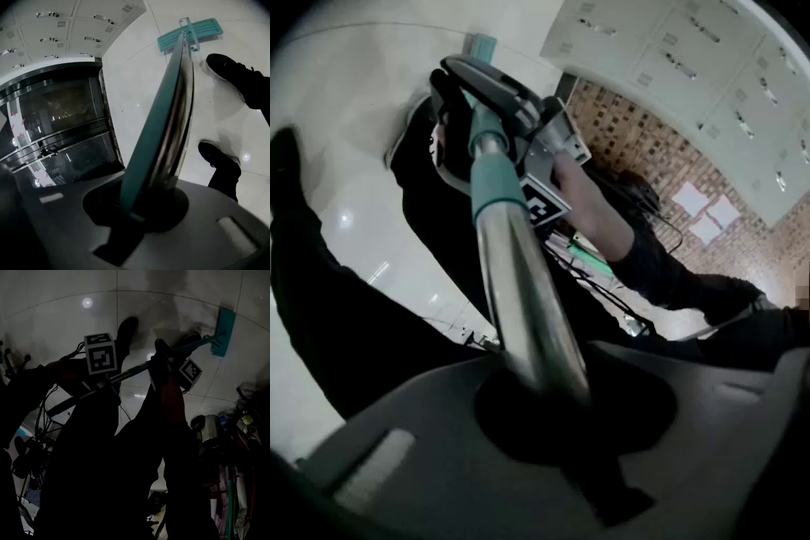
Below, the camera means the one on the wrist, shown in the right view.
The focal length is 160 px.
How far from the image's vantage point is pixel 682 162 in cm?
70.2

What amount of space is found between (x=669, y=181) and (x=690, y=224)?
17.35 inches

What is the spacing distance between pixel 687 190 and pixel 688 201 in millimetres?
102

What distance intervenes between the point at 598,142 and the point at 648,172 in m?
0.429

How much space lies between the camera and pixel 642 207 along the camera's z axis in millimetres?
886

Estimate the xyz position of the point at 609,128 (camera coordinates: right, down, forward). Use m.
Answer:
(0.428, -0.967, 0.792)

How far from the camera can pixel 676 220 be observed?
1.017 m

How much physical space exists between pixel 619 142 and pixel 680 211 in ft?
2.426

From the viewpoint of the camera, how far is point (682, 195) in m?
0.854

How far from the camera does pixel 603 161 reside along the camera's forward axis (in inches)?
38.44

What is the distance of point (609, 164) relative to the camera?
38.43 inches

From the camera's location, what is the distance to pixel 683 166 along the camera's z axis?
722 mm

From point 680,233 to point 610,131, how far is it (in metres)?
1.049

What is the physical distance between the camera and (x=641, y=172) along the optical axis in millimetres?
911

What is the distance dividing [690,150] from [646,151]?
0.312 metres

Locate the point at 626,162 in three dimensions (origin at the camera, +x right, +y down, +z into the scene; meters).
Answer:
(0.602, -0.792, 0.906)

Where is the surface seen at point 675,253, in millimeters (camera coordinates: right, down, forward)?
(1326, -176, 1227)

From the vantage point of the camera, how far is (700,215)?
87.6 centimetres
